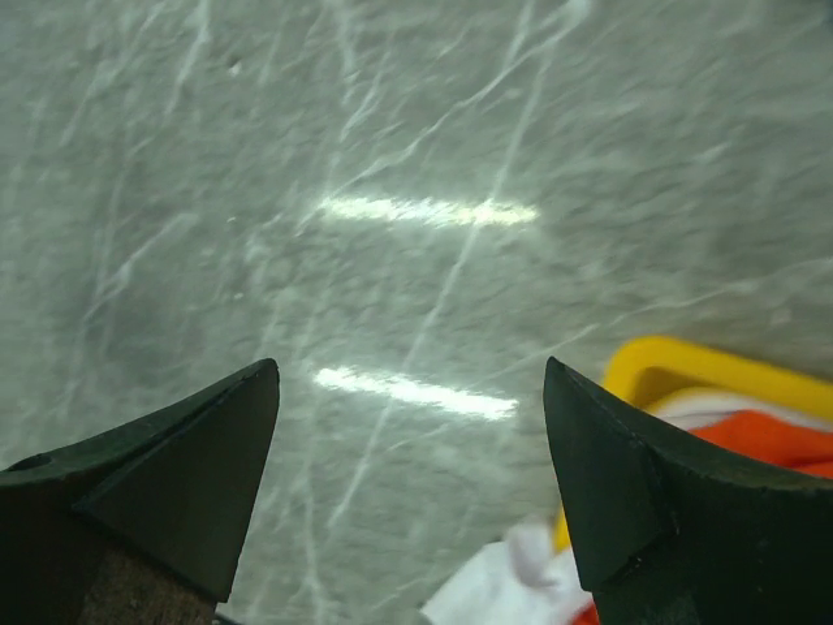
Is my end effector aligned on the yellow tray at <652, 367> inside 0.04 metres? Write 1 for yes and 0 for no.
0
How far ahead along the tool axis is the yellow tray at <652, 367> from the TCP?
around 3.3 centimetres
